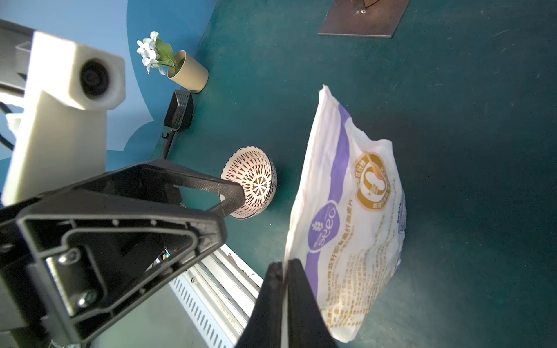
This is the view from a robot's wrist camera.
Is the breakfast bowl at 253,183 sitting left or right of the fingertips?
For the breakfast bowl at 253,183, it's left.
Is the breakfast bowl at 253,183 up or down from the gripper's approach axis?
You'd move down.
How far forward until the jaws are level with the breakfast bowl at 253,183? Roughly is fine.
I'd say 251 mm.
